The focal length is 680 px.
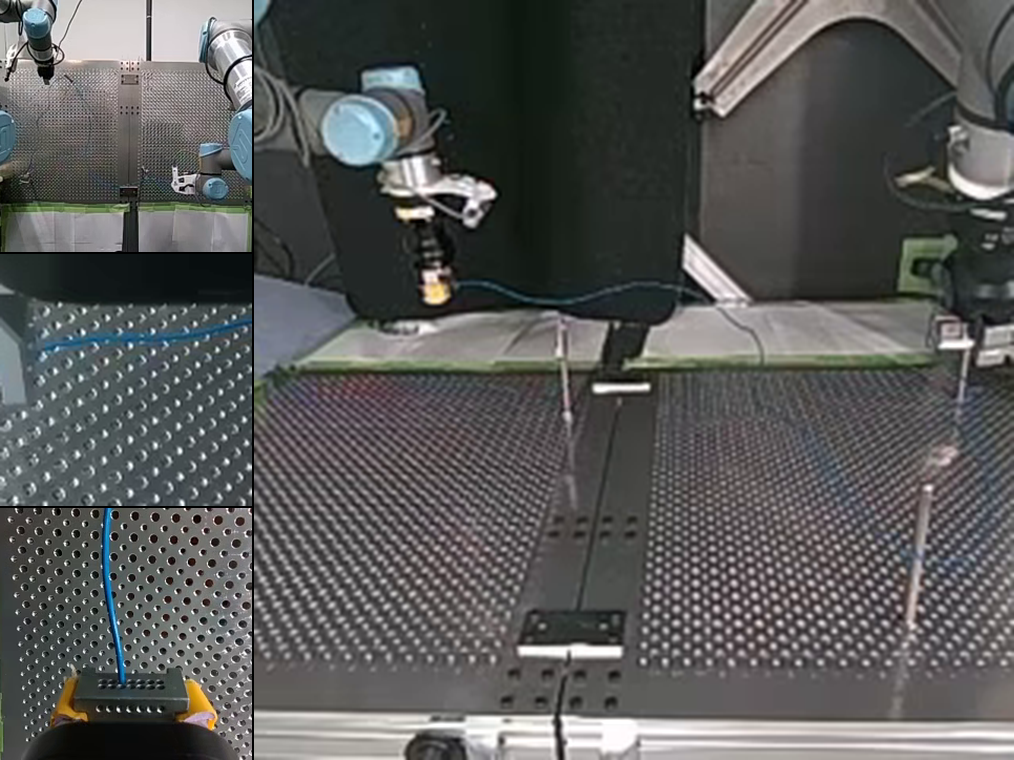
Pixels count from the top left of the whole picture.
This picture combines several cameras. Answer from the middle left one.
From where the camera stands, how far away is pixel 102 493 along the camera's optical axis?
1.492 feet

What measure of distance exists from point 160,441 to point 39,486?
10.3 cm

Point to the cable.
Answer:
[163, 338]

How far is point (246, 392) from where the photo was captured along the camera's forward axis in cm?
55.7

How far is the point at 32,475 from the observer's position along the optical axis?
43.7 centimetres

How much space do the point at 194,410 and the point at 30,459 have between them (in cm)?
14.2

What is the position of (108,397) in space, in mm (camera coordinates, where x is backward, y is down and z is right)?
(-493, 12, -12)

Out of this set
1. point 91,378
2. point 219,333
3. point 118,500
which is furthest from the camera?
point 219,333

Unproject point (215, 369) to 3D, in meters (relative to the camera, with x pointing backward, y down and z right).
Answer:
(-0.553, -0.008, 0.071)

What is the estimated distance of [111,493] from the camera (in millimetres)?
457

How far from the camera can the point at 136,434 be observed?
19.25 inches

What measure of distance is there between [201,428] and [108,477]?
0.093m

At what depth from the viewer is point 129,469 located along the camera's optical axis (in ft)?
1.560

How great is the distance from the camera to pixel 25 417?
17.93 inches

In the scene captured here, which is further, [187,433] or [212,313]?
[212,313]

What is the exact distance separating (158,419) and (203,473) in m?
0.050

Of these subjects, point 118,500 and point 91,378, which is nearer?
point 118,500

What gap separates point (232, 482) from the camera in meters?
0.508
